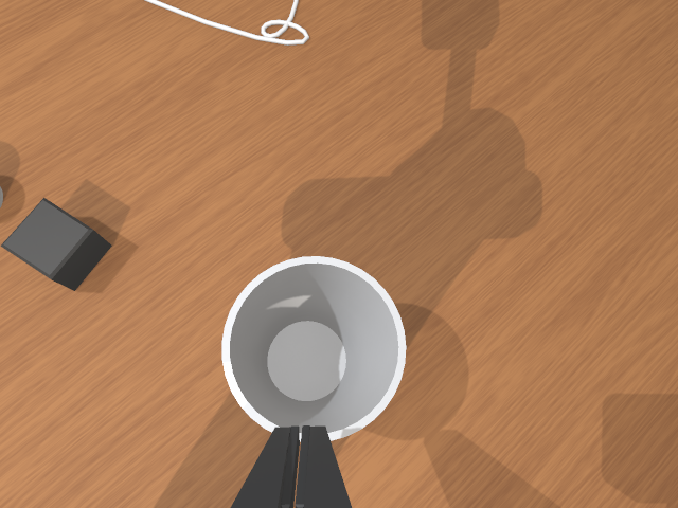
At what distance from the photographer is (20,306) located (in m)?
0.277

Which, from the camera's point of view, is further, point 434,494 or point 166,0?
point 166,0

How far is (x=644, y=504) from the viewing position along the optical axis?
281mm

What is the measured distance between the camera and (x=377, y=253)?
0.306 metres

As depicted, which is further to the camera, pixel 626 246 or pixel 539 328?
pixel 626 246

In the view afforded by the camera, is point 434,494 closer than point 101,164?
Yes

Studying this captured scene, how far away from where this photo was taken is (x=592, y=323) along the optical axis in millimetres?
307

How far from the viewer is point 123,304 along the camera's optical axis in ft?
0.929

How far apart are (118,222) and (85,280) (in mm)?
38

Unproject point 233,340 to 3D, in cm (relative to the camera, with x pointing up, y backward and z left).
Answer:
(-3.4, -19.8, 4.1)

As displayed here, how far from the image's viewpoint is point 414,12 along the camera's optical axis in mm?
357

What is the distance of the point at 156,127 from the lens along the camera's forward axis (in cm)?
31.4

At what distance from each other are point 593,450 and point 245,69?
12.41 inches

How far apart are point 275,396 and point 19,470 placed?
137 millimetres

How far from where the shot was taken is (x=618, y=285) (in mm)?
316

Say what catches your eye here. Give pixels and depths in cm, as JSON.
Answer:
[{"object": "cube", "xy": [57, 245], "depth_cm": 25.7}, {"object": "cup", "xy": [314, 346], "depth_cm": 28.3}]

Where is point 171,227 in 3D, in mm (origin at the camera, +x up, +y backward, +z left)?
(16, -298, 99)

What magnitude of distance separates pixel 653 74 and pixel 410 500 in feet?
1.100
